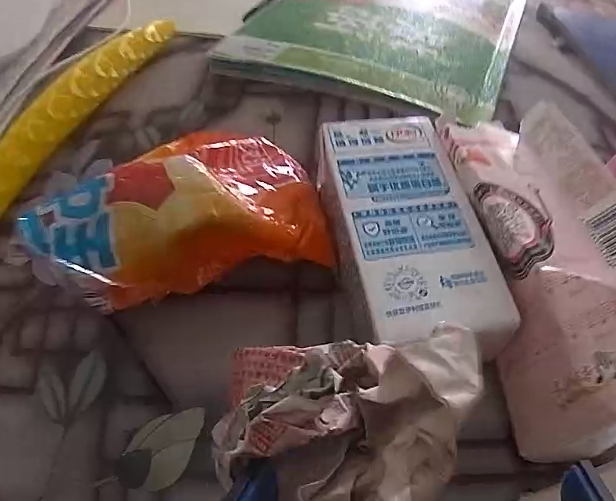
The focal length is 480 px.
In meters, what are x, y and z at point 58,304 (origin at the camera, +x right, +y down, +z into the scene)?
(-0.118, 0.018, 0.203)

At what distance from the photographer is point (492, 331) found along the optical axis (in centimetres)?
15.0

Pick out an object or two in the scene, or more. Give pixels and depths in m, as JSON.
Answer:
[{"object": "white-and-blue rectangular milk carton", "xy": [413, 227], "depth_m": 0.172}, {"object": "floral patterned cover", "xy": [30, 415], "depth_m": 0.172}]

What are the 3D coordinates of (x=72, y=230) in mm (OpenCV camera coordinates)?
(-75, -10, 139)

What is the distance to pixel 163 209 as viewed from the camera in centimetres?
15.5

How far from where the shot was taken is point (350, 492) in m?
0.116

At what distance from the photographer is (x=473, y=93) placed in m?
0.277

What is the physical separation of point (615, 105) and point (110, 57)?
354 millimetres

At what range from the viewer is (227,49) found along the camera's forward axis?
0.963 feet

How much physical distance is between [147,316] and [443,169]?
0.137 m

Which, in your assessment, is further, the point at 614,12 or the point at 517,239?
the point at 614,12

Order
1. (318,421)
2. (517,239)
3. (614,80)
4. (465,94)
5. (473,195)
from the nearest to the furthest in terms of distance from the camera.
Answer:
1. (318,421)
2. (517,239)
3. (473,195)
4. (465,94)
5. (614,80)

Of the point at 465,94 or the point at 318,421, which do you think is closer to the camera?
the point at 318,421

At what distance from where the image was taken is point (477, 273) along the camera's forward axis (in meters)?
0.159

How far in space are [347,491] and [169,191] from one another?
10.9 cm

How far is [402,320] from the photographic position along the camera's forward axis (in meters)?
0.150

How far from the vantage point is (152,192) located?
0.154 metres

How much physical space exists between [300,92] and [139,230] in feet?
0.547
